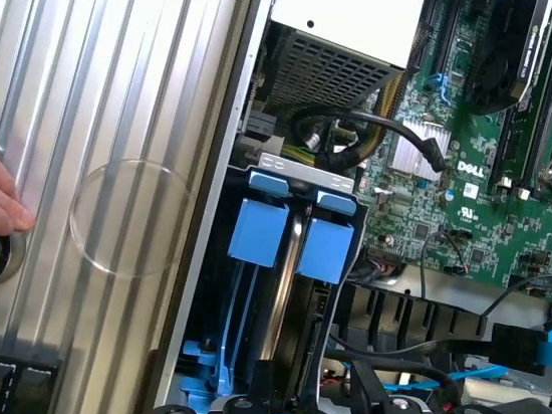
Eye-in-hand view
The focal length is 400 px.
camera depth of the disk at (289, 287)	18.2 cm
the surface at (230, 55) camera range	33.8 cm
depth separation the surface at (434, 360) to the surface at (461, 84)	8.9 cm
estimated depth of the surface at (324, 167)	25.1 cm
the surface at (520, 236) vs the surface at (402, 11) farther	The surface at (520, 236)
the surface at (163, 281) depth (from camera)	32.7 cm
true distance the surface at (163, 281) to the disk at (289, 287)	17.8 cm
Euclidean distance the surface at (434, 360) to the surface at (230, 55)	28.2 cm
